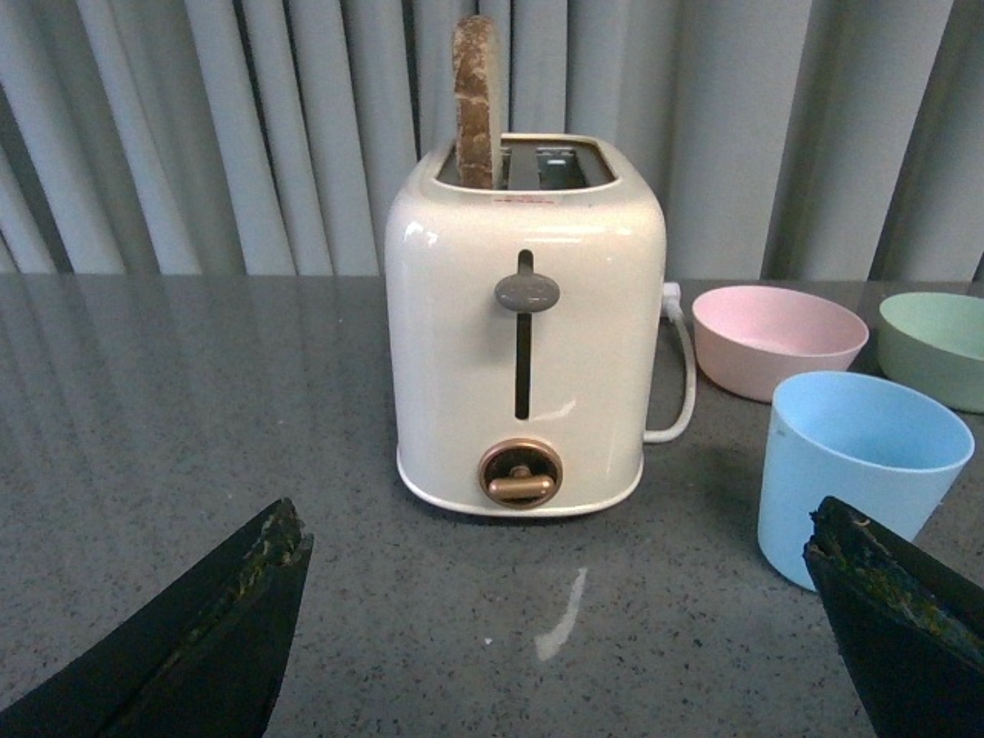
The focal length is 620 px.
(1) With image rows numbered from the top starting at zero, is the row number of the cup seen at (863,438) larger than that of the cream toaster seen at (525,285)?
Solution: yes
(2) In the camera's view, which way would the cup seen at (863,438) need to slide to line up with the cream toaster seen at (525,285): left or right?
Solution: left
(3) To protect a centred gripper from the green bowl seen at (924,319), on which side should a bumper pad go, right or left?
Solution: right
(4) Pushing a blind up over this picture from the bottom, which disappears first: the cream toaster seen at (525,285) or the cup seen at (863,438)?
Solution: the cup
